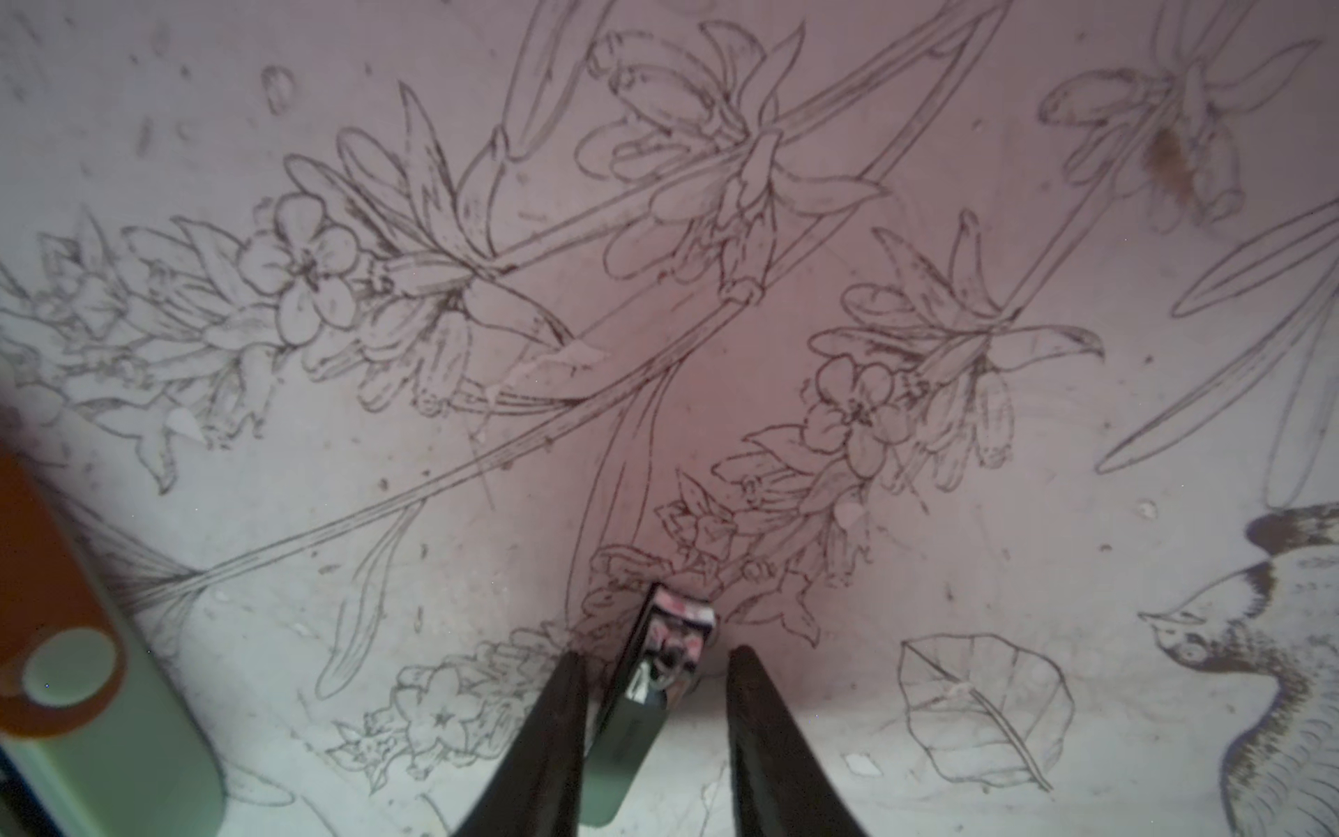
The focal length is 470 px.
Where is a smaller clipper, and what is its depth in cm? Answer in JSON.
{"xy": [676, 623], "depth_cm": 8.9}
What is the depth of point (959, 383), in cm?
8.9
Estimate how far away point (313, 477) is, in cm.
8.9
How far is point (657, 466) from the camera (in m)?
0.090
